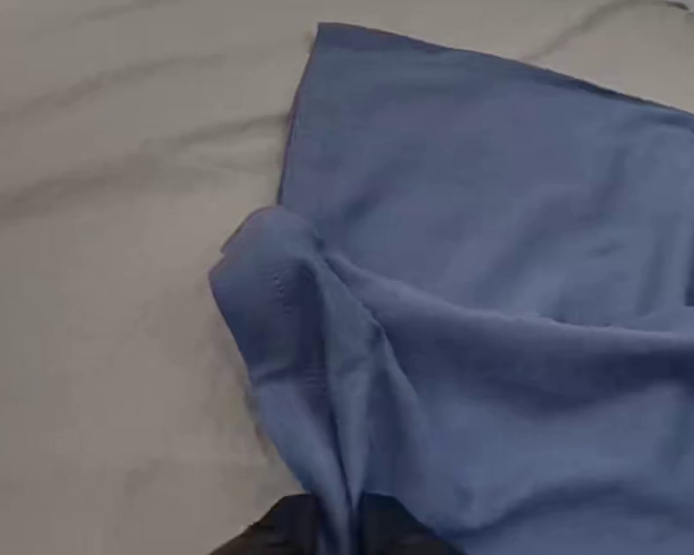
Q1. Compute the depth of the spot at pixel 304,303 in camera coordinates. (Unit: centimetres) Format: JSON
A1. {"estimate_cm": 15.2}

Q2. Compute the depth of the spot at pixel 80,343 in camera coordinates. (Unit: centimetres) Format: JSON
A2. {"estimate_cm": 15.6}

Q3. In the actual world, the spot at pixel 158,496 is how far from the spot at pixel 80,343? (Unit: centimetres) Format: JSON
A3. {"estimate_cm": 6.1}

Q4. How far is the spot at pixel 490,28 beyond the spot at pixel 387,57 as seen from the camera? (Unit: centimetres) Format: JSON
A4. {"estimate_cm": 8.7}

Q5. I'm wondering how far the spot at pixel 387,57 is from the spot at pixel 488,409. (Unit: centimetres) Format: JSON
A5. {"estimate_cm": 27.2}

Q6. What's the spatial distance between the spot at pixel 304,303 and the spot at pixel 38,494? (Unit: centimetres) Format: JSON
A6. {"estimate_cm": 9.9}

